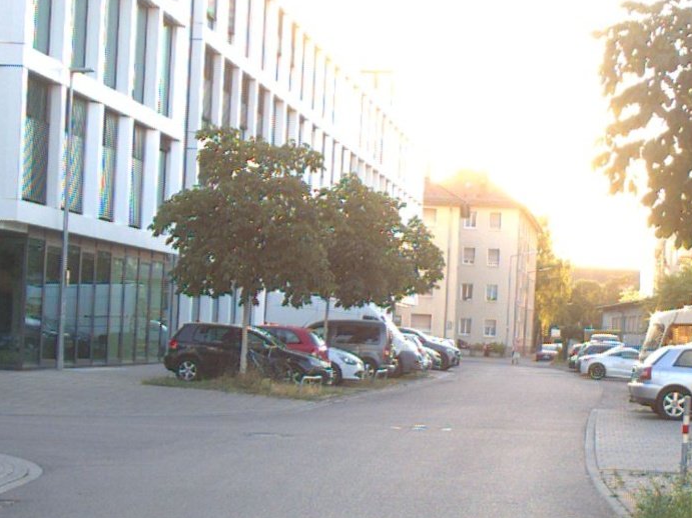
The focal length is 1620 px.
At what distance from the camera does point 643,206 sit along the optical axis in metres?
11.4

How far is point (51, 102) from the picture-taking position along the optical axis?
40.7 metres

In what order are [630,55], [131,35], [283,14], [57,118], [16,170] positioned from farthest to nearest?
[283,14] > [131,35] > [57,118] > [16,170] > [630,55]

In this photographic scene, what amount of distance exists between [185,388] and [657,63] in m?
26.8

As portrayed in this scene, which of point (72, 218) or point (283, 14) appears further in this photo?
point (283, 14)

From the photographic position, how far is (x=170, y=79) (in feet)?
169

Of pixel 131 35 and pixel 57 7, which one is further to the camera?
pixel 131 35

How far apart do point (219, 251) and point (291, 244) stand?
1.77 m

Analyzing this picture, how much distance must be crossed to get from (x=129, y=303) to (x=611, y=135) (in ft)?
150

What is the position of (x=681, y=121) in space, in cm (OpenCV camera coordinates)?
(230, -90, 1104)

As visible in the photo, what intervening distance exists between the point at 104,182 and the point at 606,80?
3405 centimetres

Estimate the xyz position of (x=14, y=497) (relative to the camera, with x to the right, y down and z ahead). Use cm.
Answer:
(-317, 218, 1561)

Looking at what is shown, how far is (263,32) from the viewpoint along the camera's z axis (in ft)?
204

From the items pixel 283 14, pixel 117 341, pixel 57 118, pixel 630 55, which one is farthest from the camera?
pixel 283 14

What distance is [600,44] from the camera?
1184 cm

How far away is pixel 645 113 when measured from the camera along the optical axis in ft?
38.5

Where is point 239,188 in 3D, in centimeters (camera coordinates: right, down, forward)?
(-239, -150, 3685)

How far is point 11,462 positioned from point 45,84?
22297mm

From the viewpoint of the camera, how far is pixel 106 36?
4390cm

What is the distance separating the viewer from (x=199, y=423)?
27646 mm

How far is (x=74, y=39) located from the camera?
43247 mm

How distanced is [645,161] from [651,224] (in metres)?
0.80

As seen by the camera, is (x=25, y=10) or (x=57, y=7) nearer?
(x=25, y=10)
